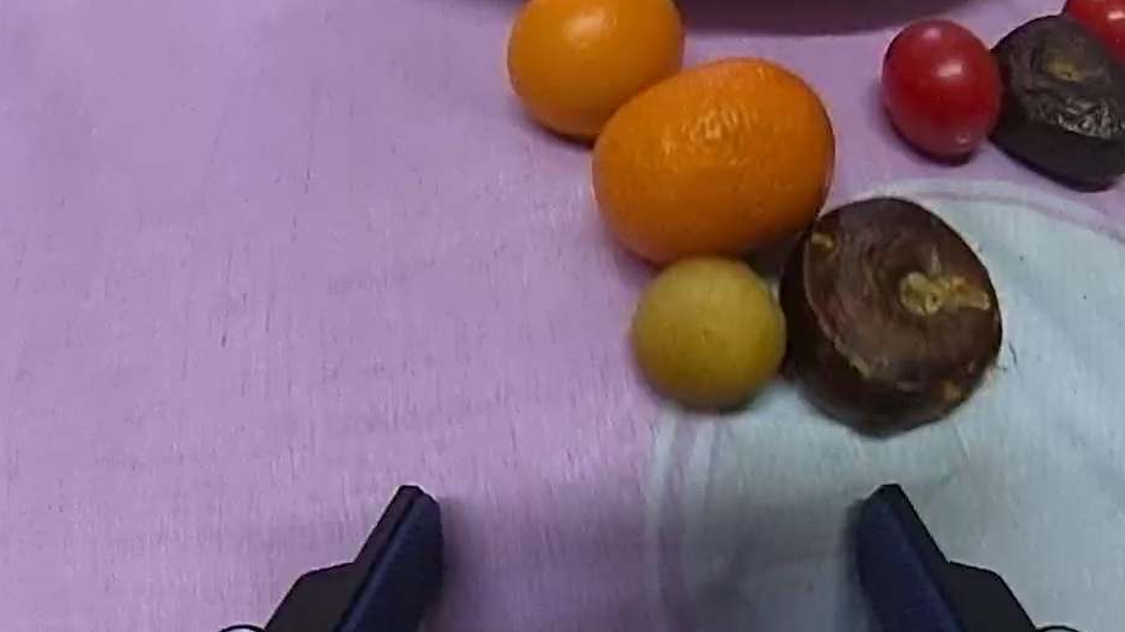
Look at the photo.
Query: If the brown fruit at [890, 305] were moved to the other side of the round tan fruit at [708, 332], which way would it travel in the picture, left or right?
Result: left
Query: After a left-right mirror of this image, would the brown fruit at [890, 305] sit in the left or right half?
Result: left
